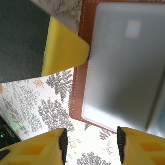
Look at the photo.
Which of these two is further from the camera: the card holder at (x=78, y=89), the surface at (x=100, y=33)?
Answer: My answer is the card holder at (x=78, y=89).
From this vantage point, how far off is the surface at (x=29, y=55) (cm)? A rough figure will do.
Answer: 8 cm or so.
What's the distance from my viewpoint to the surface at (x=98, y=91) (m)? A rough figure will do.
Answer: That's 0.12 m.
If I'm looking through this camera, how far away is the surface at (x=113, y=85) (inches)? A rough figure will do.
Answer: Looks like 4 in.
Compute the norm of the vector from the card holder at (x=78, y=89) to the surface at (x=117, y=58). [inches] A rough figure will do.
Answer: Straight line: 2 in.
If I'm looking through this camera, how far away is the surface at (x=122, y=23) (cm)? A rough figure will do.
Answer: Estimated at 10 cm.
